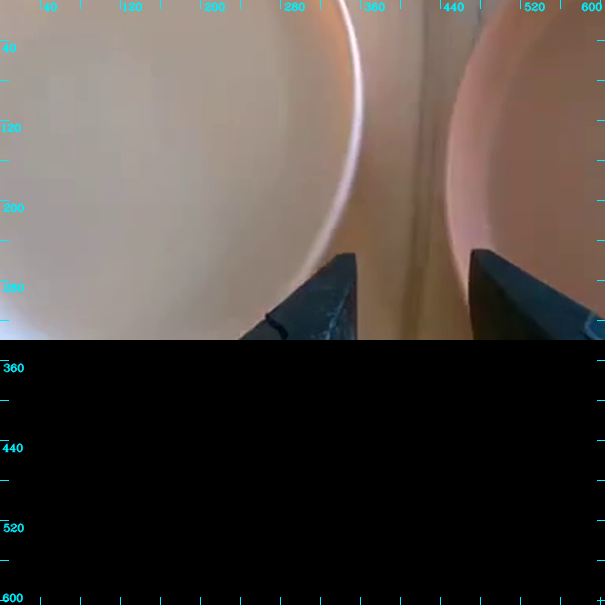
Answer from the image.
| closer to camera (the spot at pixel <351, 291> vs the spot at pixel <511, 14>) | The spot at pixel <351, 291> |
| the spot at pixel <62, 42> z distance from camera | 22.1 centimeters |
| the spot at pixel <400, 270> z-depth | 16.0 centimeters |
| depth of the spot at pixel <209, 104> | 19.2 centimeters |
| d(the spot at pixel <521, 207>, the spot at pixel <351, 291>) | 8.9 centimeters |
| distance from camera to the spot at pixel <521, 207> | 15.0 centimeters |
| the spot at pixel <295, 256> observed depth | 15.9 centimeters |
